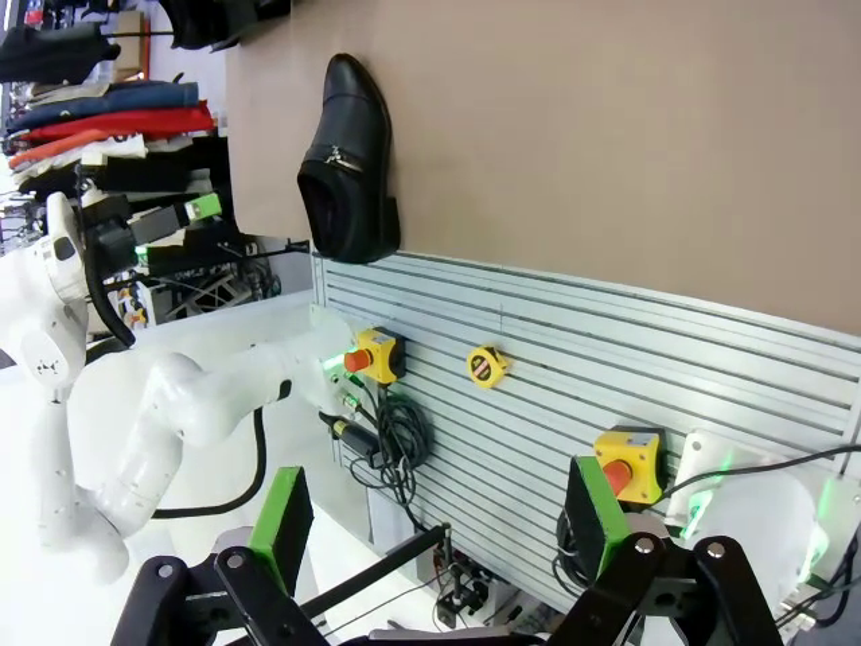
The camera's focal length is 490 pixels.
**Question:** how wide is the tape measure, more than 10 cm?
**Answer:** No.

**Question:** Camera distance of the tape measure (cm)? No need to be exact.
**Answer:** 71 cm.

